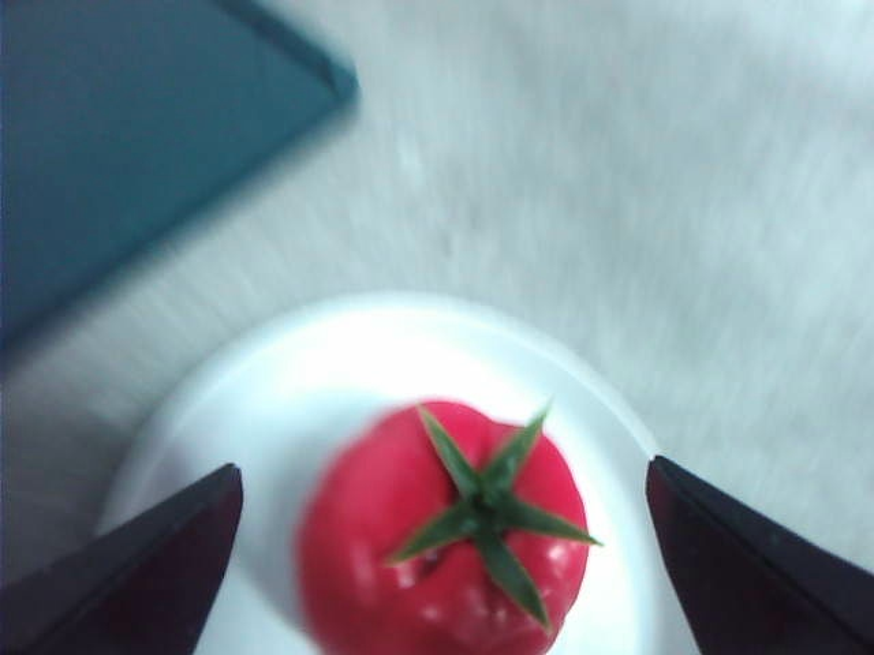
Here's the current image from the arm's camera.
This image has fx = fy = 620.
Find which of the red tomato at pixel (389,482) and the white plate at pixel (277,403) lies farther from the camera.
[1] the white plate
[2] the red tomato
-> 1
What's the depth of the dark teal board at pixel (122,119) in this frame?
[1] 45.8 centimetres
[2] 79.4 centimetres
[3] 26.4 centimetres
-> 3
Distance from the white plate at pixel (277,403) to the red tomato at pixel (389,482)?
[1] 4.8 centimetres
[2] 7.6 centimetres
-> 2
